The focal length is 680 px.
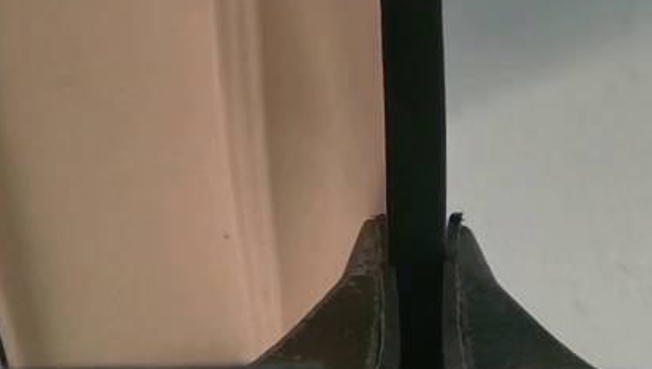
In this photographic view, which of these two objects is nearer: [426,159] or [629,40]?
[426,159]

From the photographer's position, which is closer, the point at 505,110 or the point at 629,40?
the point at 629,40

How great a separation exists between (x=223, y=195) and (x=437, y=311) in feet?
0.27

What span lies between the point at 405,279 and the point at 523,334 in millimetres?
26

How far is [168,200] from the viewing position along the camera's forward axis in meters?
0.17

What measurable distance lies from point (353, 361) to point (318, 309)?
0.02 metres

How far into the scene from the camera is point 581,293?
0.21 m

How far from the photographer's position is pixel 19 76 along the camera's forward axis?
0.498ft

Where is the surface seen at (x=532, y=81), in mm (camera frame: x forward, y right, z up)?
(183, 58, 29)

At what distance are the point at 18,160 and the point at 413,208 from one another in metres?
0.09

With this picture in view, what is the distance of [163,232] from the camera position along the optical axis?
0.17m

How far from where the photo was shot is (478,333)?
0.09 metres

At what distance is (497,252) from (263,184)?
0.10 m

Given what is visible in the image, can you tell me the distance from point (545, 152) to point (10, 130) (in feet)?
0.44

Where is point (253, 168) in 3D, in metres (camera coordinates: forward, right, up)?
(0.167, -0.016, 0.004)

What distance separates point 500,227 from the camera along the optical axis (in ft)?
0.73

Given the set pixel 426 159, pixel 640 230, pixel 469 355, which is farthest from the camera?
pixel 640 230

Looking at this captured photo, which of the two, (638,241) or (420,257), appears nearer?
(420,257)

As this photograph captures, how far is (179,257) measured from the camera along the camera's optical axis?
17.2 cm

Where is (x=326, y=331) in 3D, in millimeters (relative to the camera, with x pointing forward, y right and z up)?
(90, 0, -19)

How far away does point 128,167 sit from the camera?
0.16 metres

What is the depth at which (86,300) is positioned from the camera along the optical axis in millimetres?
173

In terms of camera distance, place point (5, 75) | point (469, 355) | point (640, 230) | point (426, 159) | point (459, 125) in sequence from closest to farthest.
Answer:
point (469, 355) < point (426, 159) < point (5, 75) < point (640, 230) < point (459, 125)
